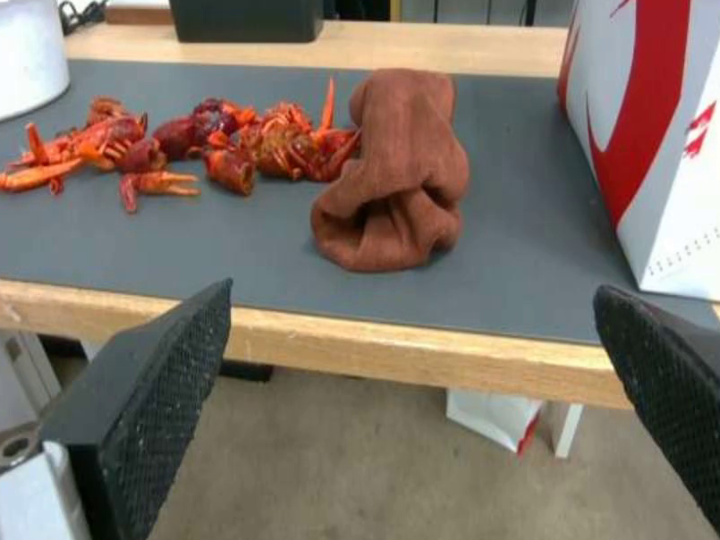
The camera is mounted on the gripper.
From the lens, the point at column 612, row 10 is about thirty centimetres away.
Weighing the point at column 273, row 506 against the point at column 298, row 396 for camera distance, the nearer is the point at column 273, row 506.
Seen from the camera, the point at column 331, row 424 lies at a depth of one hundred nine centimetres.
